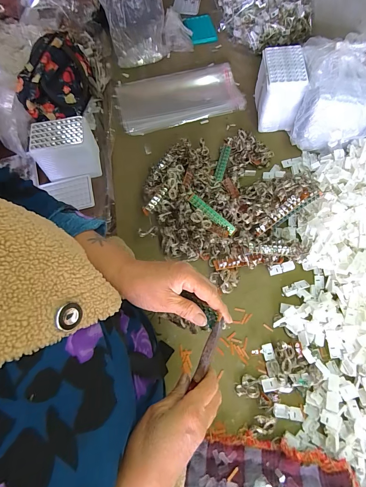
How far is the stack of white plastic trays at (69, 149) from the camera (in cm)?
67.7
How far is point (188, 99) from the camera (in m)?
0.756
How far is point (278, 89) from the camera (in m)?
0.637
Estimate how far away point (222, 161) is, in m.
0.673
